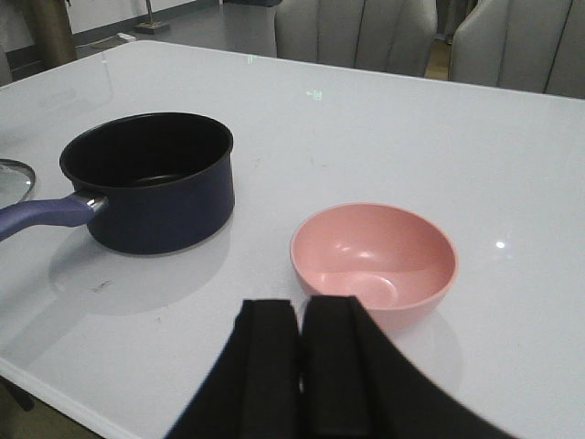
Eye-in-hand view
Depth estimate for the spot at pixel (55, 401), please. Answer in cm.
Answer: Around 33 cm.
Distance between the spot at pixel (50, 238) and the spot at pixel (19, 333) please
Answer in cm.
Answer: Around 13 cm.
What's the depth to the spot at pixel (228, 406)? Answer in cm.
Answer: Around 7 cm.
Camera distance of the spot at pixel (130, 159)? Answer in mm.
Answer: Around 538 mm.
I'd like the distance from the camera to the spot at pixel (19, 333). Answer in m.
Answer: Around 0.38 m.
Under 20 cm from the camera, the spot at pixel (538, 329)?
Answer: No.
